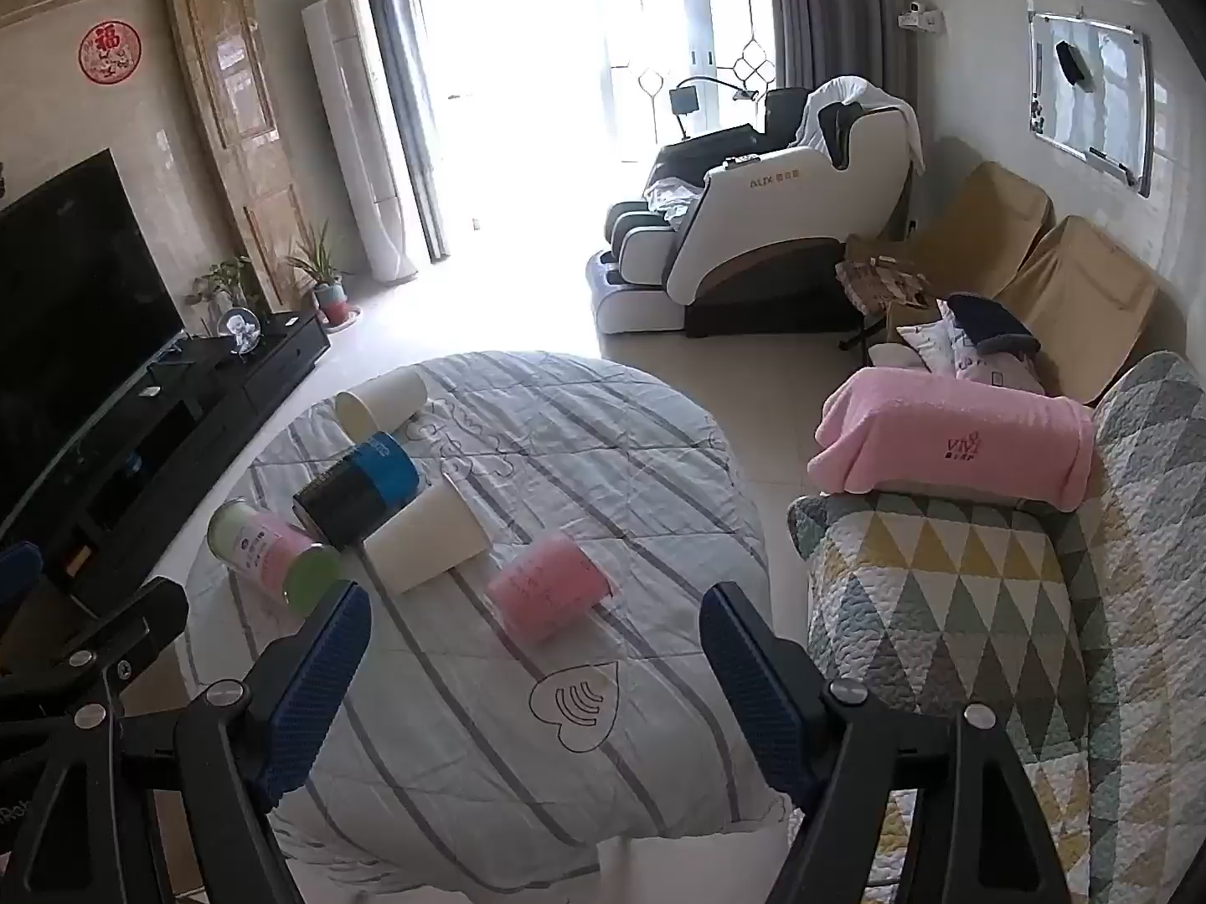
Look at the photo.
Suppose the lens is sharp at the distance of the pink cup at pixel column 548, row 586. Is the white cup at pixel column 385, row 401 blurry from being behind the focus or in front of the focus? behind the focus
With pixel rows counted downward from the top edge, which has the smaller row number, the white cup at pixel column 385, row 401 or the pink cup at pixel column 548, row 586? the white cup
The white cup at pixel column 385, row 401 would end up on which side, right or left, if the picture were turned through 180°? right
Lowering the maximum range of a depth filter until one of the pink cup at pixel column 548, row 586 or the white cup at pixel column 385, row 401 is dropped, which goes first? the white cup
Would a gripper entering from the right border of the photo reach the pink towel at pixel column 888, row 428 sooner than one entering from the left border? yes
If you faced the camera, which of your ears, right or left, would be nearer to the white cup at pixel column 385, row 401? right
